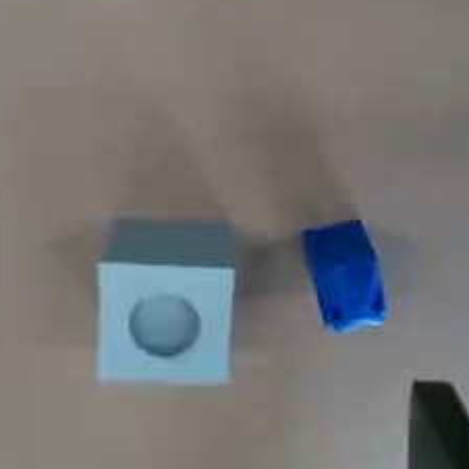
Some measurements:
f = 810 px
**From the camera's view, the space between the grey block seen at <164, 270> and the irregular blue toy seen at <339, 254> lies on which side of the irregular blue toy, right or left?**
left

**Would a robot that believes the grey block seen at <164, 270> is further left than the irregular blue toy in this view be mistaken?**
no

